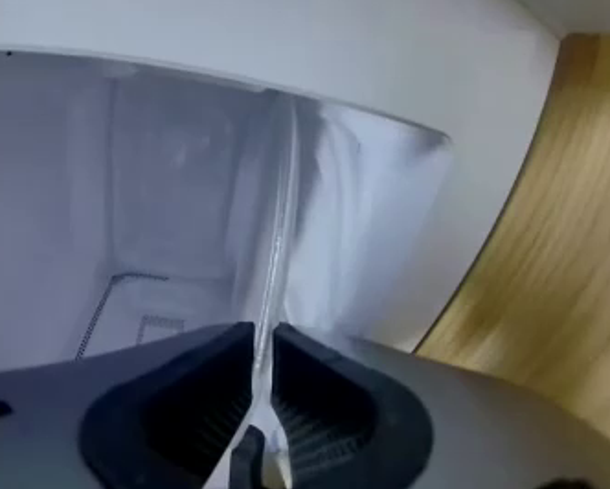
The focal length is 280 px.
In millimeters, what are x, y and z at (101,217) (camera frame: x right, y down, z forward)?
(-234, -23, 270)

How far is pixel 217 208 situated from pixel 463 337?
0.890 feet

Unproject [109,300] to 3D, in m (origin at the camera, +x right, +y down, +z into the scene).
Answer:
(-0.235, 0.078, 0.293)

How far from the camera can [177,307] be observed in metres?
0.329

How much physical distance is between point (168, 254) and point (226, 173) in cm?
13.9

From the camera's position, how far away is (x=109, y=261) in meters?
0.308

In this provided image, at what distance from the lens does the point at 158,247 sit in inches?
12.74

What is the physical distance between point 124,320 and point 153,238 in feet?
0.349

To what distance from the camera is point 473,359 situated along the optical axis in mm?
110

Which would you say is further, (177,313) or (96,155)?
(177,313)

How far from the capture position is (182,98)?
0.759ft

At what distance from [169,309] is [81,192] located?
17.5cm

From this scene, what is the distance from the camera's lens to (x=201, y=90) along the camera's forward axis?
0.232m

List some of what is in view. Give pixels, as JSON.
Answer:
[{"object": "turntable plate", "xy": [278, 260]}]

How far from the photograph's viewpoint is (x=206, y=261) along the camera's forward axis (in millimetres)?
351

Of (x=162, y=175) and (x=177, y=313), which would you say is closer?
(x=162, y=175)

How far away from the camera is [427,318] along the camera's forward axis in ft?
0.319

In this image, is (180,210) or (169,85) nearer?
(169,85)
